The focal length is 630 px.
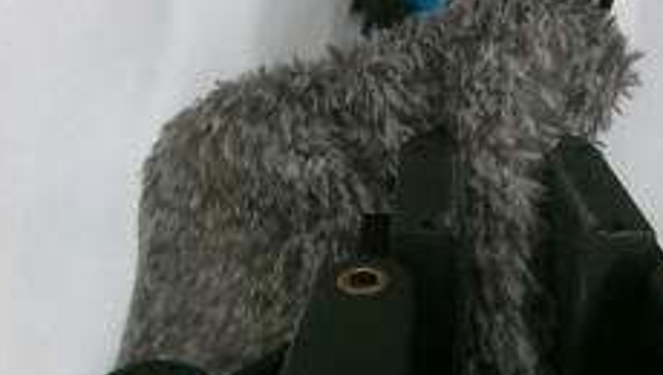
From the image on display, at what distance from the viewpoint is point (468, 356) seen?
86mm

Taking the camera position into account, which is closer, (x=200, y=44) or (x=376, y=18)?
(x=376, y=18)

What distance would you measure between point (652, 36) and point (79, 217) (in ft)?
0.595

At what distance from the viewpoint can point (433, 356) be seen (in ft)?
0.257

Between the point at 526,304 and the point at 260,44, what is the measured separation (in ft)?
0.452

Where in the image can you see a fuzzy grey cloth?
(376, 151)

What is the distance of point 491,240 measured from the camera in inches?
3.35

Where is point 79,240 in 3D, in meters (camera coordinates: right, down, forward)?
(-0.071, 0.015, 0.196)

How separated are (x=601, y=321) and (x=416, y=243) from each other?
2.5 centimetres

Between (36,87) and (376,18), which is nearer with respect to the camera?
(376,18)

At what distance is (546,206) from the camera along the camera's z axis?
8.6cm

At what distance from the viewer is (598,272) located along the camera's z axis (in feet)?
0.234

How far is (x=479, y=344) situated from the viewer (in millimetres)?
85

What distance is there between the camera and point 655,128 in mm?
175

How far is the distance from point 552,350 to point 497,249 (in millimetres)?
15

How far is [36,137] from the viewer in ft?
0.666

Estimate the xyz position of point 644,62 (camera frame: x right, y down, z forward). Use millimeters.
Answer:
(97, -39, 179)
